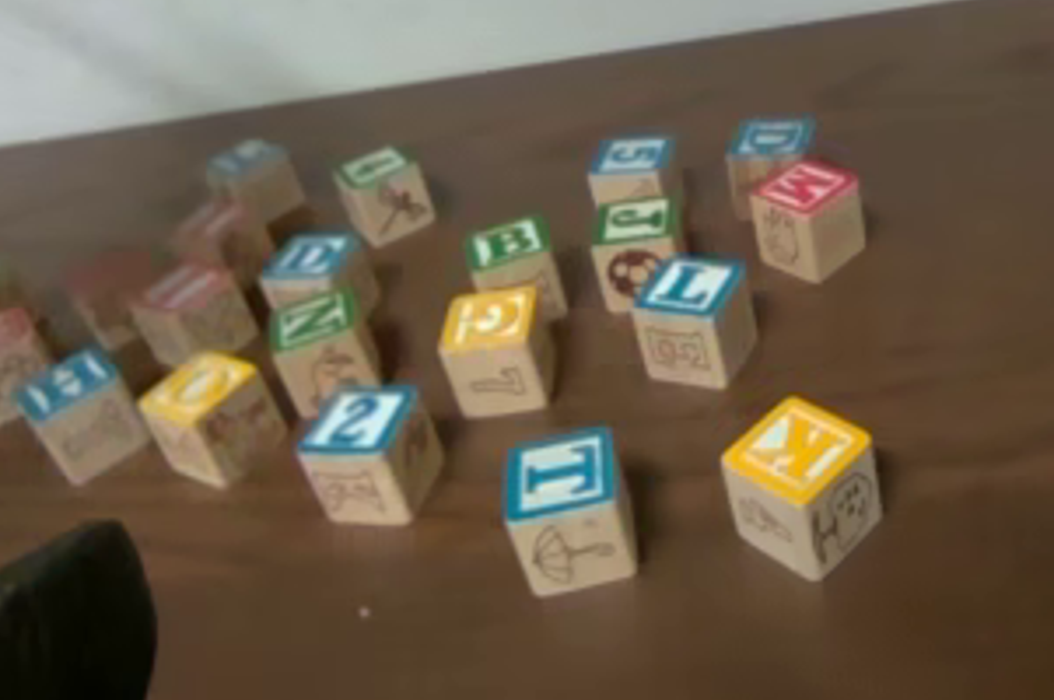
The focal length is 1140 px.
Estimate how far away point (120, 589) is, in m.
0.090
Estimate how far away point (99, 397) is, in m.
0.384
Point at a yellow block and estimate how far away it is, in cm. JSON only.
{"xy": [800, 442], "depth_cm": 30.1}
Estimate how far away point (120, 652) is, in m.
0.090
